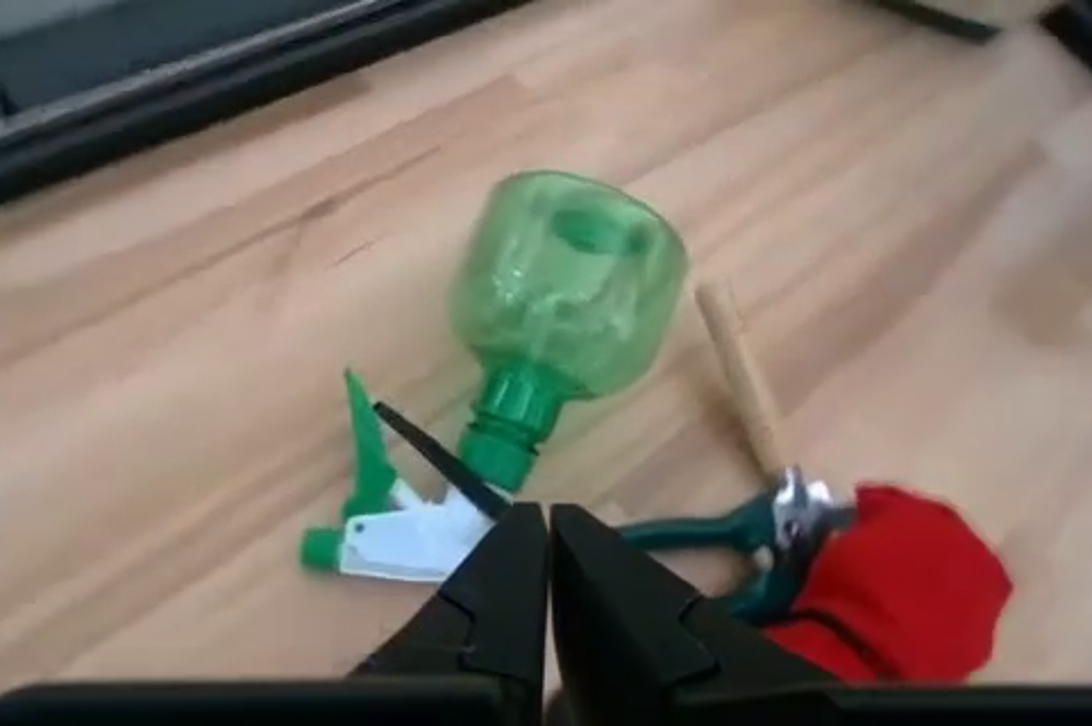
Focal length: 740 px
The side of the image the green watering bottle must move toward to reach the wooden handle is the right.
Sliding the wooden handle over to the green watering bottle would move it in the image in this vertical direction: up.
